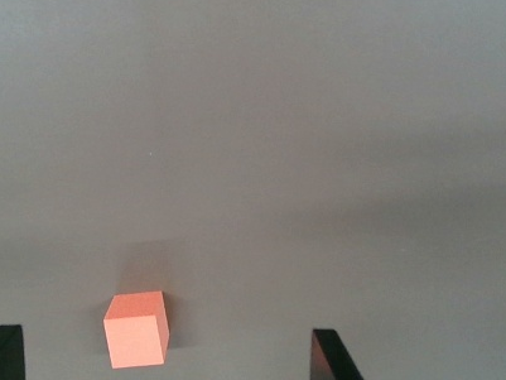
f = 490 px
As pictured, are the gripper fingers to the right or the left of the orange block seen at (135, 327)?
right
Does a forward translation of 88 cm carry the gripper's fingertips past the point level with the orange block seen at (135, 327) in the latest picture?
Yep.
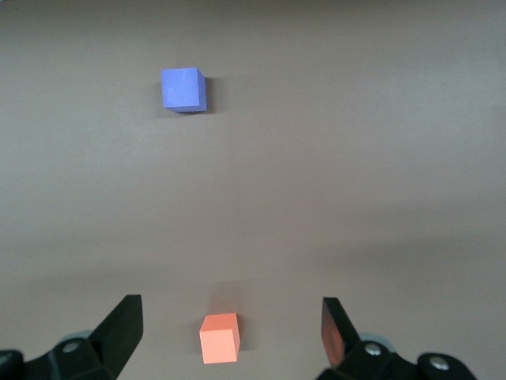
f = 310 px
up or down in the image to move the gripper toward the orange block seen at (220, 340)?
down
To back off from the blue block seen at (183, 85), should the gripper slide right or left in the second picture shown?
right
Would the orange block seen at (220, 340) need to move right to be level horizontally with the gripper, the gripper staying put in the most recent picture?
Yep.
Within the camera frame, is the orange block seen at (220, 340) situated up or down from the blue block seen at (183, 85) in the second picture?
down
